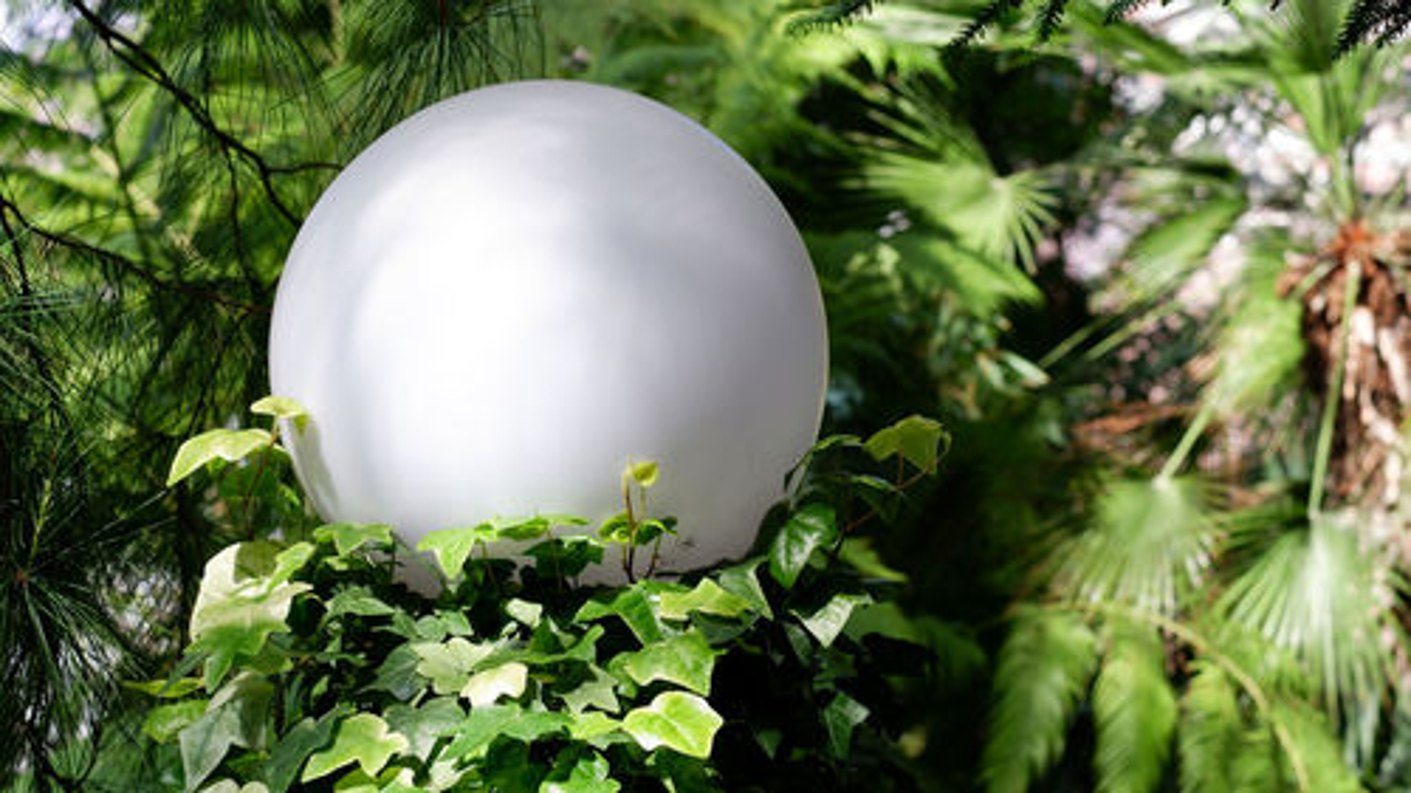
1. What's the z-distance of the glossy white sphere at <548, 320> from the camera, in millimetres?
around 1038 millimetres
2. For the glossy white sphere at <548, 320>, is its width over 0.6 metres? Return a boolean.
false
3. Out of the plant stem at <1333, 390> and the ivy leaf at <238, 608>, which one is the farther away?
the plant stem
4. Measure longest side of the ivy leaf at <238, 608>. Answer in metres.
around 0.079 metres
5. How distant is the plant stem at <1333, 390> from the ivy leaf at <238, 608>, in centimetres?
around 128.2 centimetres
